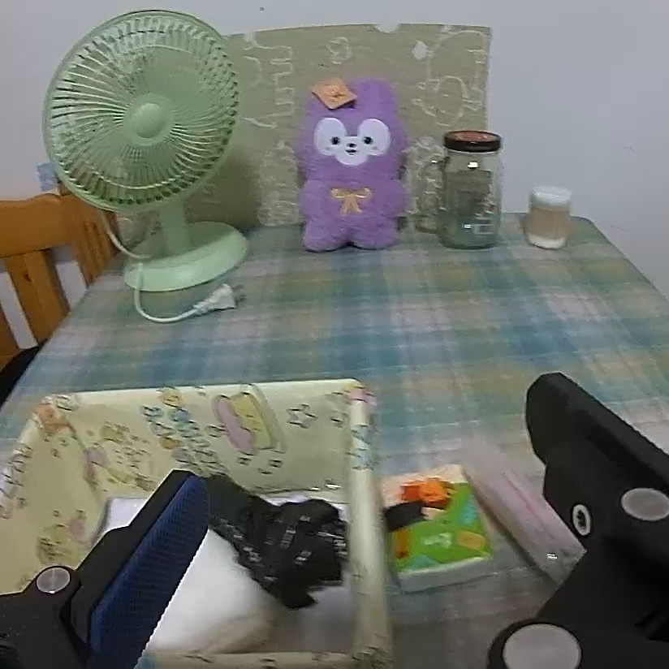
If the green desk fan stays put and the purple plush toy is nudged so they separate, which way is the purple plush toy nudged, right or left, as the camera sees it?
a. right
b. left
a
In this photo, which edge of the purple plush toy faces toward the green desk fan: right or left?
a. right
b. left
b
Would the box at pixel (x=84, y=449) have to move rightward in the picture to reach its centre?
a. no
b. yes
b
If you cut the photo in half but wanted to keep the part of the box at pixel (x=84, y=449), which half would you keep, right or left?
a. left
b. right
a
